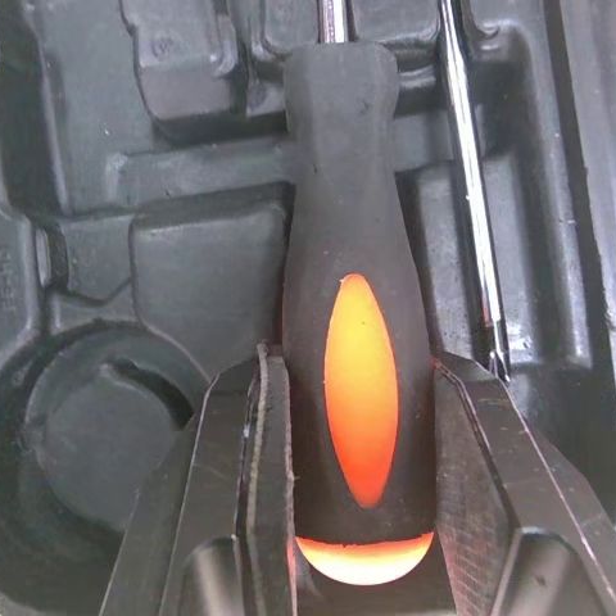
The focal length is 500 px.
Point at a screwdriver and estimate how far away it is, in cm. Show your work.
Location: (354, 326)
Endpoints: (283, 296), (419, 287)
Size in the image = sqrt((419 - 283)^2 + (296 - 287)^2) = 136 px
Actual size ≈ 2.4 cm
Distance = focal length * actual size / size in the image = 500 * 2.4 / 136 = 8.8 cm
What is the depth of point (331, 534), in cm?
8.1
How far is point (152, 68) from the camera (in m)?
0.11
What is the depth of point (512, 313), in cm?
10.4
